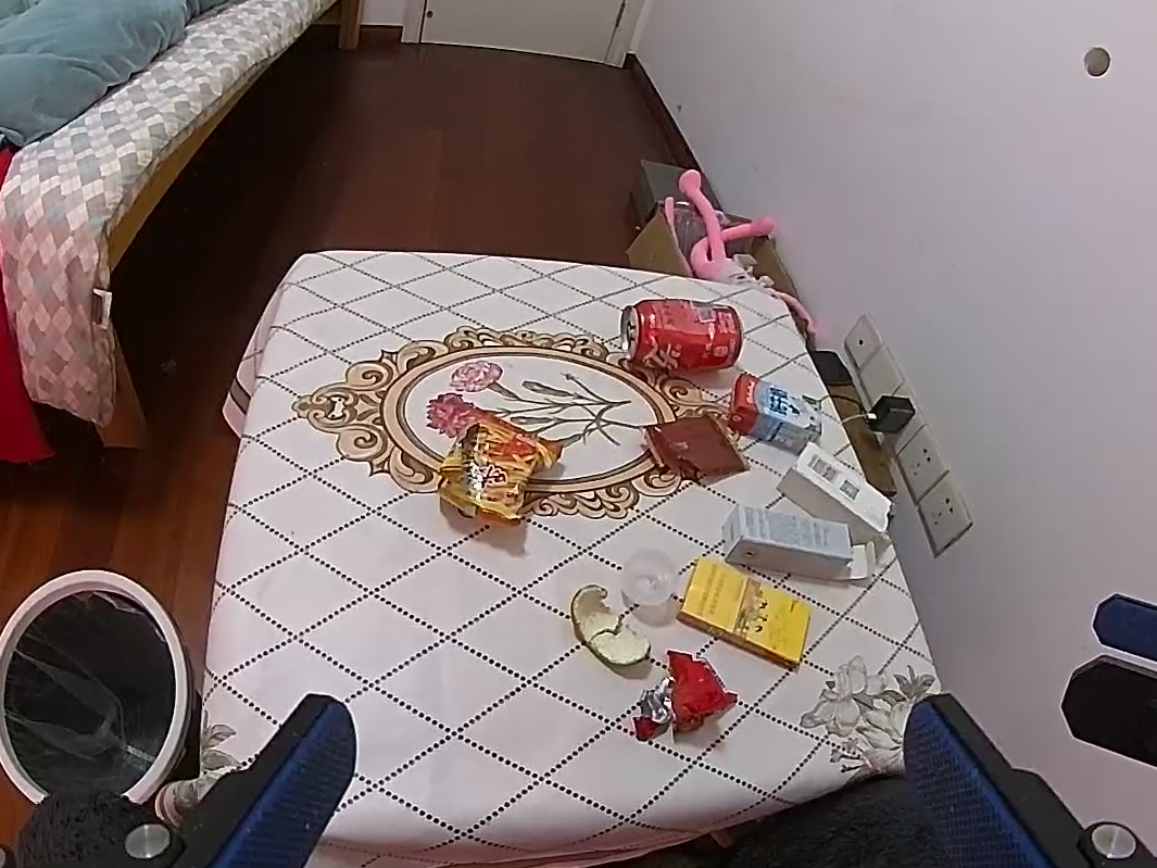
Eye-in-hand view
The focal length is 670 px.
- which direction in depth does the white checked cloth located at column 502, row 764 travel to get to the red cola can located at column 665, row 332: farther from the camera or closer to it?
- Farther
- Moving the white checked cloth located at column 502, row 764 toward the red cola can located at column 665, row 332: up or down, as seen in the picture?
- Up
